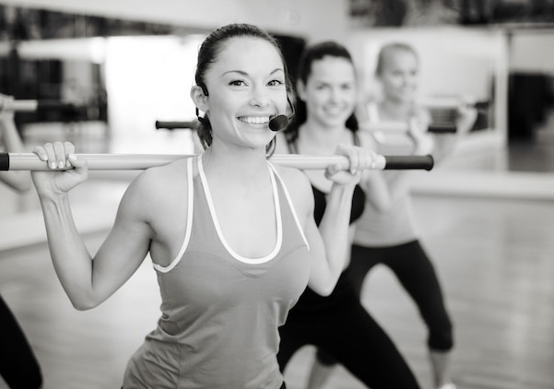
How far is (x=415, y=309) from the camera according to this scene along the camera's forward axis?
14.8 ft

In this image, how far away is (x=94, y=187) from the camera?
928 cm

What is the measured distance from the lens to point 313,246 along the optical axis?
5.81ft

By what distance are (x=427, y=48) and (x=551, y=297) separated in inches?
220

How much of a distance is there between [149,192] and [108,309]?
10.1 ft

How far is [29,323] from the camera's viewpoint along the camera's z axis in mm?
4140

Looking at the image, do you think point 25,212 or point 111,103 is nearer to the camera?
point 25,212

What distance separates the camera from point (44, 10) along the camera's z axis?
21.7ft

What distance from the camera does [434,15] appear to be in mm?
9636

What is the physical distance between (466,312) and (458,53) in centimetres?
584

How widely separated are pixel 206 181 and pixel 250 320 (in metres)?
0.30

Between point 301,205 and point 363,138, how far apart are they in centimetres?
115

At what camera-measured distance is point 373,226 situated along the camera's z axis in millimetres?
2977

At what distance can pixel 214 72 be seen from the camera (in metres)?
1.56

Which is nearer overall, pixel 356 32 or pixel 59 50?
pixel 59 50

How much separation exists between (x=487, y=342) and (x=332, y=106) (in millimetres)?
1941

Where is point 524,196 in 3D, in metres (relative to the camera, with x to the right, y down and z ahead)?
(3.04, 0.03, 9.20)

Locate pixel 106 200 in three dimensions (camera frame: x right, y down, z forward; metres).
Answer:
(-1.84, 0.06, 8.09)

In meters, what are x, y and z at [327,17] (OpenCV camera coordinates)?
(0.70, -2.44, 10.34)

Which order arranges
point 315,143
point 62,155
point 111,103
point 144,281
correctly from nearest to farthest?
1. point 62,155
2. point 315,143
3. point 144,281
4. point 111,103

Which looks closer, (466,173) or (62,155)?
(62,155)

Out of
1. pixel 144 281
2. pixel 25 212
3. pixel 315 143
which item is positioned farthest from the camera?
pixel 25 212

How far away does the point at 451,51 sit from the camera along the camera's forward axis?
376 inches
